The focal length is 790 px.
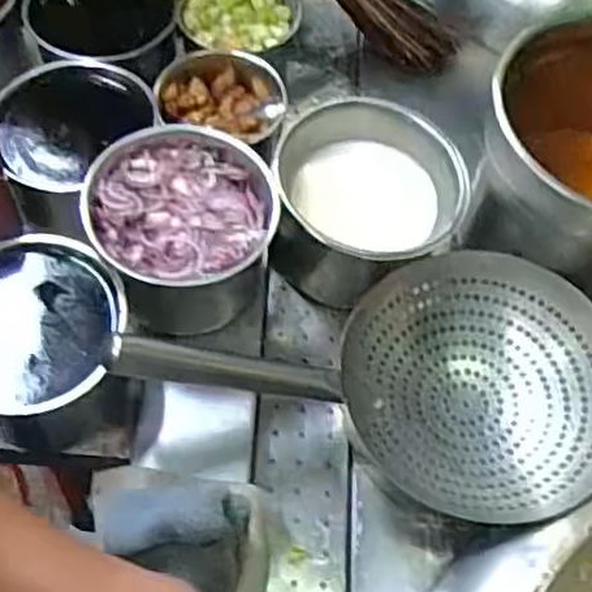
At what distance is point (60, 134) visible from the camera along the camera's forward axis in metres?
0.84

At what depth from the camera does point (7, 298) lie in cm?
64.3

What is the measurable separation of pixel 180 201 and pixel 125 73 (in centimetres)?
18.4

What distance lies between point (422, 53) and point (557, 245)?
14.52 inches

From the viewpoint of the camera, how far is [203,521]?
21.03 inches

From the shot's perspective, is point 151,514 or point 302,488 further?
point 302,488

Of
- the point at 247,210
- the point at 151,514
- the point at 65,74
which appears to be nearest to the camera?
the point at 151,514

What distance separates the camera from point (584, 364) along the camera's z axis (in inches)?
28.27

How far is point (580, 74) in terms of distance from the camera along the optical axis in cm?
75.5

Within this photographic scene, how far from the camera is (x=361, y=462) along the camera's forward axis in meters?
0.72

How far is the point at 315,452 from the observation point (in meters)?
0.72

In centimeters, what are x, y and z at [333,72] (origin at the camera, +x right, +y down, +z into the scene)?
(4.5, -27.3, 98.7)

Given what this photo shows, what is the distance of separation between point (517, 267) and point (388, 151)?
6.69 inches

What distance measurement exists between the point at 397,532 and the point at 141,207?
1.183ft

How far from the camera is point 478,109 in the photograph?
923 mm

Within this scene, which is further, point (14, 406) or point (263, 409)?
point (263, 409)

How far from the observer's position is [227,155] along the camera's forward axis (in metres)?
0.71

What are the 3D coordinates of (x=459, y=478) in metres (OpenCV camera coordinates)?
(0.141, 0.157, 0.685)

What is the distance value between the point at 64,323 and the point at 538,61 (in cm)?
48.5

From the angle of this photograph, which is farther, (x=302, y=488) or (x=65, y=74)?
(x=65, y=74)

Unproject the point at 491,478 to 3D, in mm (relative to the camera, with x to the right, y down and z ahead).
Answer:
(168, 157, 688)

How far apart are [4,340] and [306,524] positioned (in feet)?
0.98

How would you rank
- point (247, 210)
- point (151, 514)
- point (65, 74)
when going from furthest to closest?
1. point (65, 74)
2. point (247, 210)
3. point (151, 514)
